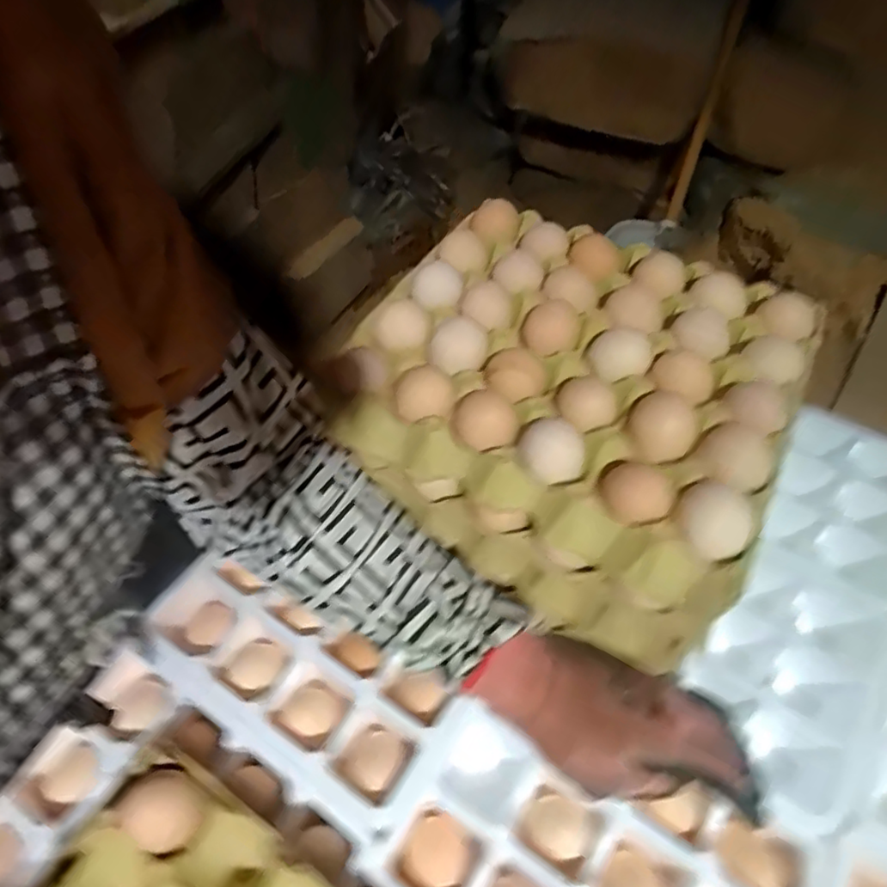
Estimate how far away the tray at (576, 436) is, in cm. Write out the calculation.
Opposite edges: (336, 357), (772, 496)
Real size ≈ 34.7 cm
Size in pixels = √((772 − 336)² + (496 − 357)²) = 458 px
Focal length ≈ 600 px
Depth = focal length × real size ÷ size in pixels = 600 × 34.7 ÷ 458 = 45.5 cm
